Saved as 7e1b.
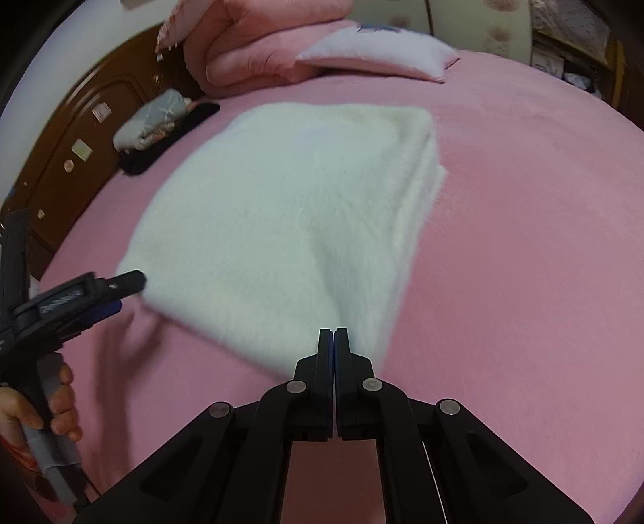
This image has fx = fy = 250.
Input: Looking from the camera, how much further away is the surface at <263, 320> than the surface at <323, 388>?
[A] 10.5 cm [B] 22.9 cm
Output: [A]
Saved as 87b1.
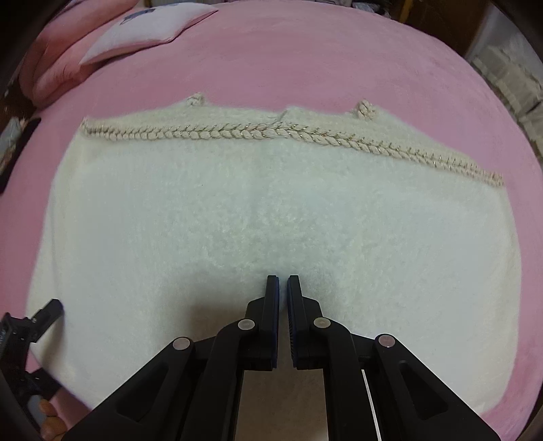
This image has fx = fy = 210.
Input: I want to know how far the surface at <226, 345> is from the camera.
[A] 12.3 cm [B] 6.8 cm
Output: [B]
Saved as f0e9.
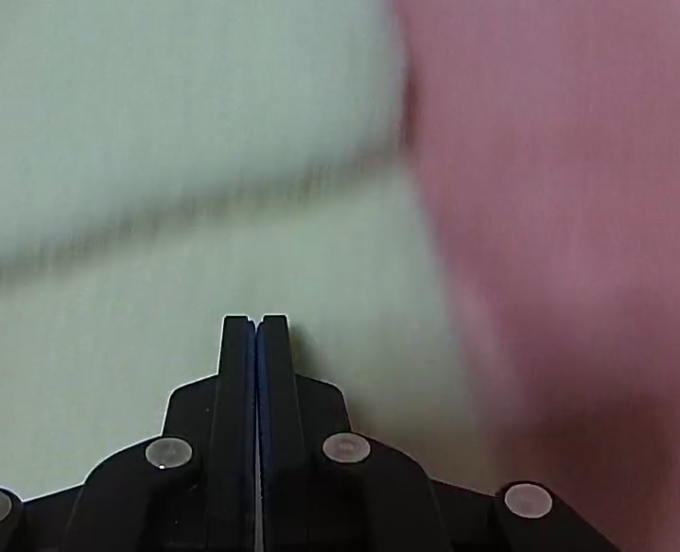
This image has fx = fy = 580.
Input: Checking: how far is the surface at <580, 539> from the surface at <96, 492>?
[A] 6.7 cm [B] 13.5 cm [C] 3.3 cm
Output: [A]
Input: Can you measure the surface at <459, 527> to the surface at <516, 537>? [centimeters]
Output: 0.9 cm.
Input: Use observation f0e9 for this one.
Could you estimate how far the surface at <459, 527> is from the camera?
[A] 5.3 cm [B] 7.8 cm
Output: [B]
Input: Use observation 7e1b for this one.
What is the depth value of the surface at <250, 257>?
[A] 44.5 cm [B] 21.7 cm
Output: [B]
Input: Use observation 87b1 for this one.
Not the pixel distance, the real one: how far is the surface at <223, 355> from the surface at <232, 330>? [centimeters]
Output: 1.4 cm.
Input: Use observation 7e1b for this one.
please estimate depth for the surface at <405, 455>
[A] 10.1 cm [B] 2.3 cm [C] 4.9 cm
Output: [C]
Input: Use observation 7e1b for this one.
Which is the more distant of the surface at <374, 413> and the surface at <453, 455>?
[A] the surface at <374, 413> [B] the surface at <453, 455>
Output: [A]
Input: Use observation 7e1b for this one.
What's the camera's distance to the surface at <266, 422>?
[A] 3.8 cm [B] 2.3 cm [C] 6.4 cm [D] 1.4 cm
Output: [C]
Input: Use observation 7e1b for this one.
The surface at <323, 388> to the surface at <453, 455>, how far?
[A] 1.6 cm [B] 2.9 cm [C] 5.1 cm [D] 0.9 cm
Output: [C]
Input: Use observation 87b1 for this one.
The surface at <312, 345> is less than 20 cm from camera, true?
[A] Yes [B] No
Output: [A]
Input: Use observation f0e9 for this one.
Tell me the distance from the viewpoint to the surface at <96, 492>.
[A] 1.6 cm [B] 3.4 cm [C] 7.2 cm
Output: [C]
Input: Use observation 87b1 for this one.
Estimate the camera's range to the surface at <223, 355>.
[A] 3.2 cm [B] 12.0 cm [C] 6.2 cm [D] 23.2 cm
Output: [C]
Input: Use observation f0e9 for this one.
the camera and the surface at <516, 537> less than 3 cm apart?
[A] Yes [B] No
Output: [B]
